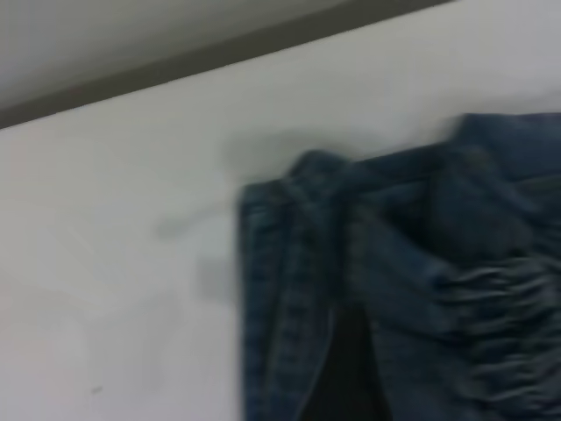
Say which is nearer to the lens: point (152, 68) or the table at (131, 246). The table at (131, 246)
Let me know the depth of point (4, 258). Approx. 30.1 cm
Distance of point (318, 228) from the lens? Approx. 29.2 cm
Estimate depth: point (39, 80). Approx. 34.5 cm
Need depth of point (302, 157) from the camera. Approx. 31.0 cm
What's the distance from my viewpoint to point (238, 316)? Approx. 30.3 cm
Along the viewing direction, how far away is point (529, 107)? Approx. 31.3 cm
